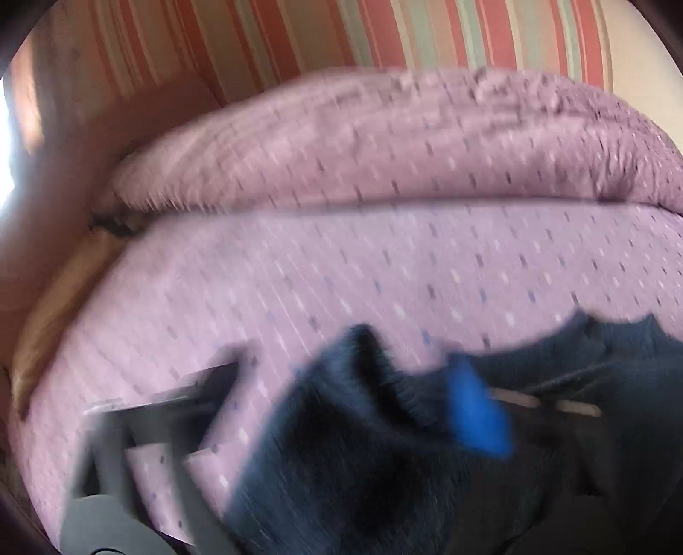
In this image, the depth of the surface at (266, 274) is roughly 13 in.
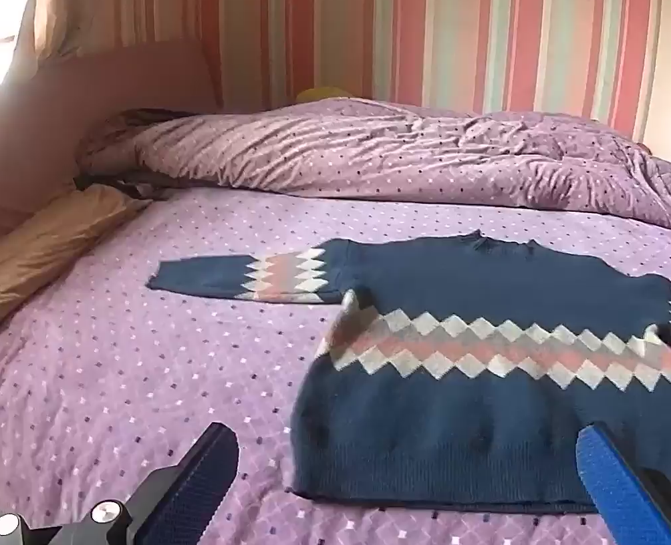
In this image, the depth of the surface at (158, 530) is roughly 3 in.
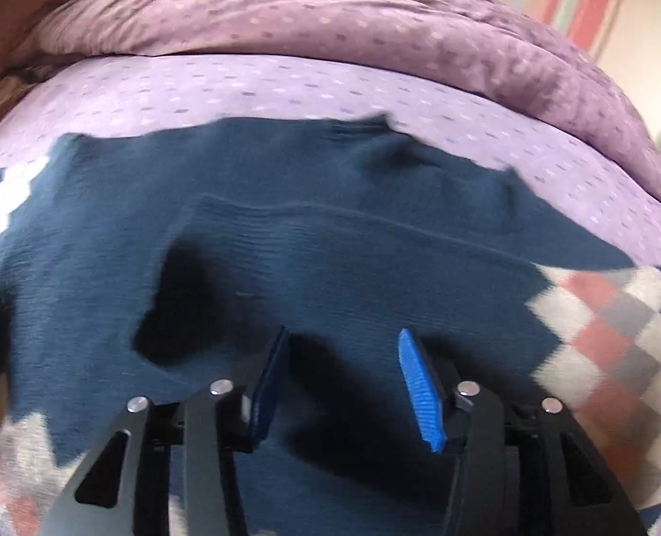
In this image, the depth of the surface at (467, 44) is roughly 12 in.
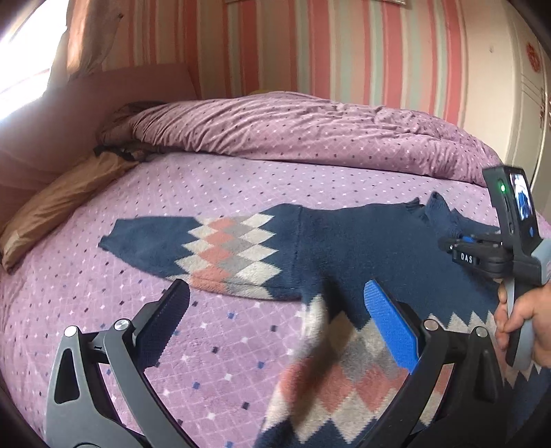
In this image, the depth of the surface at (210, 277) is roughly 11 in.
